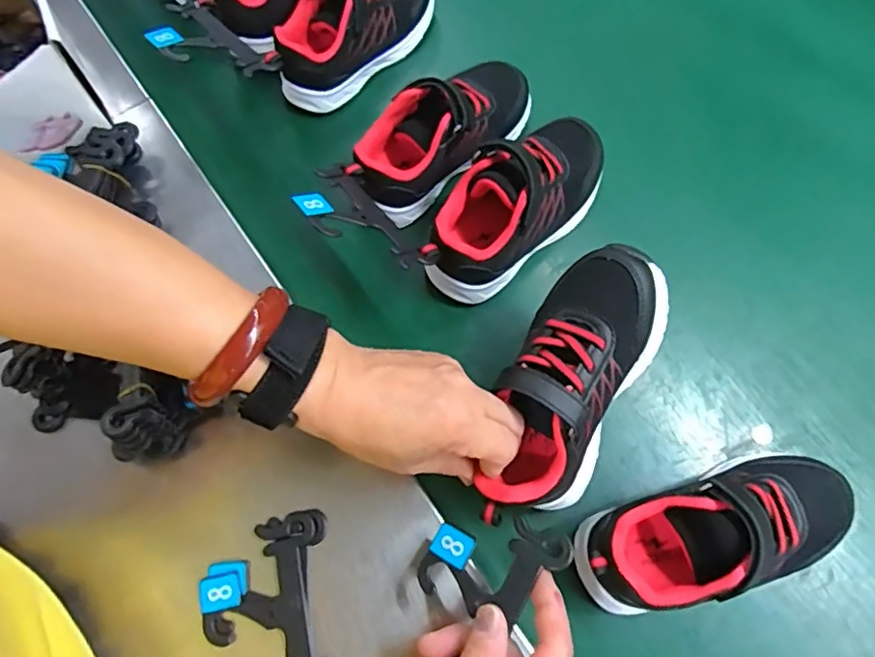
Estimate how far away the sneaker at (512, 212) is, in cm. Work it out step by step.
Opposite edges: (427, 277), (598, 133)
True size parallel to the image plane: about 16.2 cm
Size in pixels = sqrt((598 - 427)^2 + (277 - 133)^2) = 224 px
Focal length: about 570 px
Distance = focal length * true size / size in pixels = 570 * 16.2 / 224 = 41.2 cm
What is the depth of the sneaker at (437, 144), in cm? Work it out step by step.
Opposite edges: (365, 193), (518, 69)
True size parallel to the image plane: about 15.1 cm
Size in pixels = sqrt((518 - 365)^2 + (193 - 69)^2) = 197 px
Distance = focal length * true size / size in pixels = 570 * 15.1 / 197 = 43.7 cm
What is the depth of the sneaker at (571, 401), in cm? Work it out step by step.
Opposite edges: (635, 248), (493, 523)
True size parallel to the image plane: about 18.1 cm
Size in pixels = sqrt((635 - 493)^2 + (523 - 248)^2) = 309 px
Distance = focal length * true size / size in pixels = 570 * 18.1 / 309 = 33.4 cm
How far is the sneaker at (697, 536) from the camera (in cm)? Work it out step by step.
Opposite edges: (582, 585), (853, 490)
True size parallel to the image plane: about 17.0 cm
Size in pixels = sqrt((853 - 582)^2 + (585 - 490)^2) = 287 px
Distance = focal length * true size / size in pixels = 570 * 17.0 / 287 = 33.8 cm
